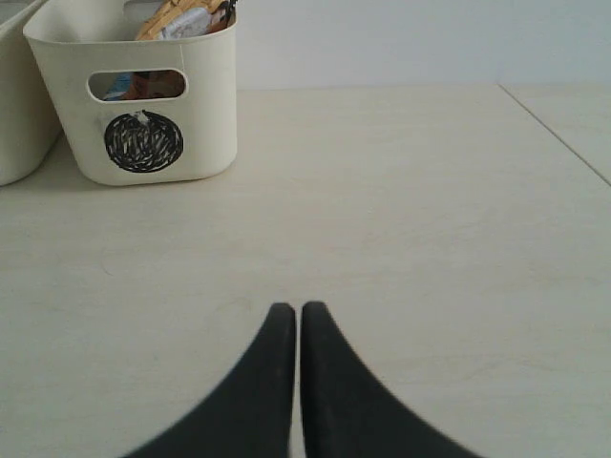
Query: Has the spot at (113,45) got more than 19 centimeters of space between it and the camera? Answer yes or no.
Result: yes
Query: Has the spot at (122,35) got more than 20 centimeters of space between it and the camera? Answer yes or no.
Result: yes
Query: Has the spot at (179,301) got more than 60 centimeters of space between it and the camera? Answer yes or no.
Result: no
Query: Has the spot at (519,427) got more than 62 centimeters of space between it and the camera? Answer yes or no.
Result: no
